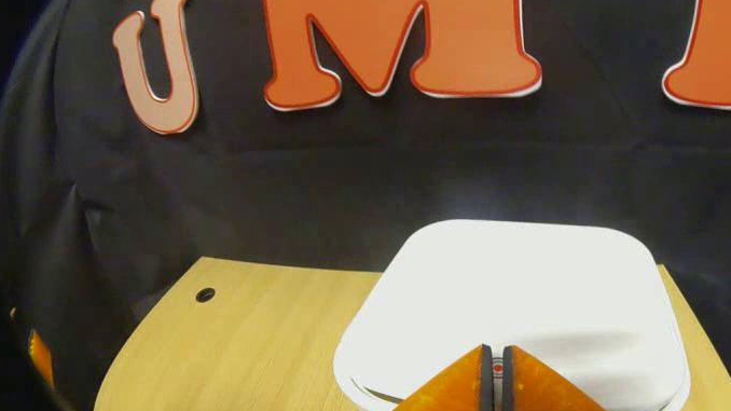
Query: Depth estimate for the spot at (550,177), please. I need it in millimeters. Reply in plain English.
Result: It's about 396 millimetres away.
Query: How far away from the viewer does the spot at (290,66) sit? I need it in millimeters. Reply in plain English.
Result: 392 millimetres or so.
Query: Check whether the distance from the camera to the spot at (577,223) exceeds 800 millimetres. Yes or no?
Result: No
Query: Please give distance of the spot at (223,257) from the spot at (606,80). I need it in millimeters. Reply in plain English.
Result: Around 812 millimetres, point to point.
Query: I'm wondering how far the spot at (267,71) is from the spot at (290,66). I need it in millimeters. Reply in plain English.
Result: About 38 millimetres.
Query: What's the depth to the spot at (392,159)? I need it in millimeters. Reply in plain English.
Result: That's 449 millimetres.
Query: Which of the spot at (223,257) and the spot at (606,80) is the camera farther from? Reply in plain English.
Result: The spot at (223,257) is the more distant one.
